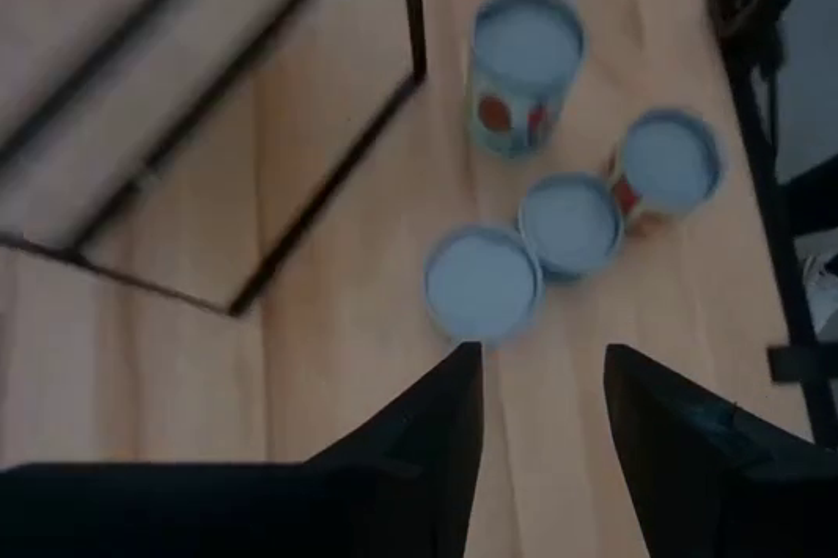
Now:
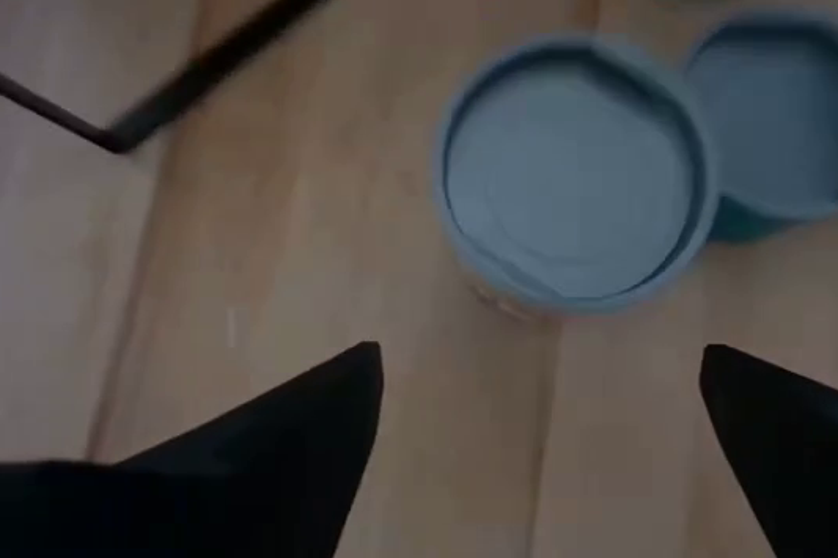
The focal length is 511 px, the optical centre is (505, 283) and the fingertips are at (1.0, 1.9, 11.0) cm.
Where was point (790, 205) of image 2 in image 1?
[586, 262]
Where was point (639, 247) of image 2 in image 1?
[516, 304]
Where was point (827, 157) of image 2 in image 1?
[597, 236]
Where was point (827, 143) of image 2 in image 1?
[596, 229]
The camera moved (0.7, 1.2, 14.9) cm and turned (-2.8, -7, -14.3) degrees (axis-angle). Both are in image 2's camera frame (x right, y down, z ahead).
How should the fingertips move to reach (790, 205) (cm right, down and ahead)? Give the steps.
In image 1: (586, 262)
Lens distortion: small
Corrected for the turn = (586, 262) rotated by (2.8, 7, 14.3) degrees = (657, 265)
Parallax in x = 657 - 790 = -133 px
Pixels from centre = 657 - 505 = 152 px
Depth = (focal length × move right - pixels from centre × move ahead) / parallax = (511 × 0.7 - 152 × 14.9) / (-133) = (357.7 - 2264.8) / (-133) = -1907.1 / (-133) = 14.3 cm
Right of the camera = (x - centre x) × depth / focal length = (790 - 505) × 14.3 / 511 = 8.0 cm
Down from the camera = (y - centre y) × depth / focal length = (205 - 283) × 14.3 / 511 = -2.2 cm
Offset = (right, down, depth) - fingertips = (8.0, -2.2, 14.3) - (1.0, 1.9, 11.0) = (7.0, -4.1, 3.3) cm
Is that point where the fingertips would close? no
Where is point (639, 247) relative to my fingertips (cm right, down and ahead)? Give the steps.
In image 1: (516, 304)
Lens distortion: small
Corrected for the turn = (516, 304) rotated by (2.8, 7, 14.3) degrees = (576, 289)
Parallax in x = 576 - 639 = -63 px
Pixels from centre = 576 - 505 = 71 px
Depth = (focal length × move right - pixels from centre × move ahead) / parallax = (511 × 0.7 - 71 × 14.9) / (-63) = (357.7 - 1057.9) / (-63) = -700.2 / (-63) = 11.1 cm
Right of the camera = (x - centre x) × depth / focal length = (639 - 505) × 11.1 / 511 = 2.9 cm
Down from the camera = (y - centre y) × depth / focal length = (247 - 283) × 11.1 / 511 = -0.8 cm
Offset = (right, down, depth) - fingertips = (2.9, -0.8, 11.1) - (1.0, 1.9, 11.0) = (1.9, -2.7, 0.1) cm
Is that point where the fingertips would close? no
